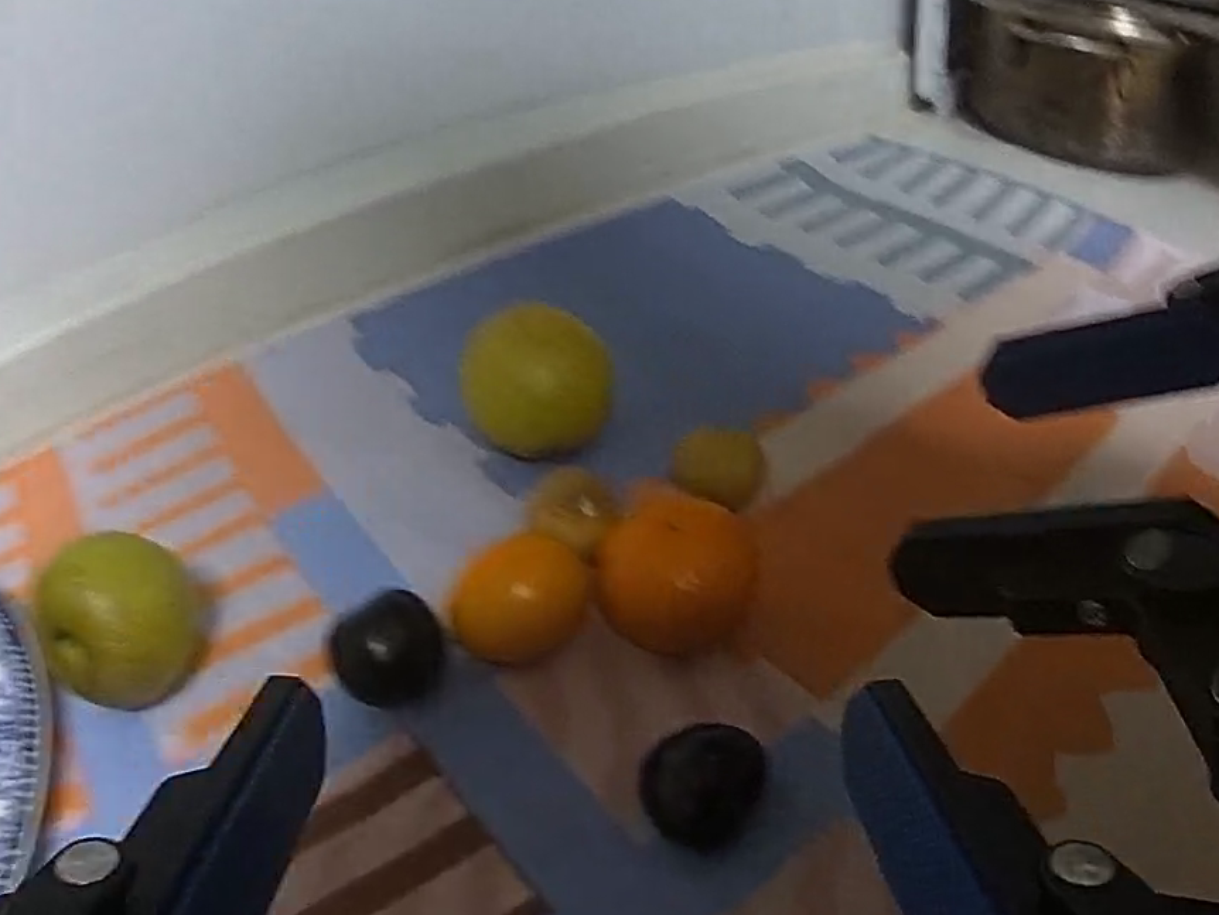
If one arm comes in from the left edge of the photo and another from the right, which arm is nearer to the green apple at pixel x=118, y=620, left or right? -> Left
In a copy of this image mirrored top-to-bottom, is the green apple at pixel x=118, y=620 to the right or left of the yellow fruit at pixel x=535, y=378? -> Left
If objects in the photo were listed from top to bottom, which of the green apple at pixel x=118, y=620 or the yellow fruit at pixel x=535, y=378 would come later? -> The green apple
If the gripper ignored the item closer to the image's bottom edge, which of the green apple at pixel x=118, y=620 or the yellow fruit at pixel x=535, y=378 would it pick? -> The yellow fruit
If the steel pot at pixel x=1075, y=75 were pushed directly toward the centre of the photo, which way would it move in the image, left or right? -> Left
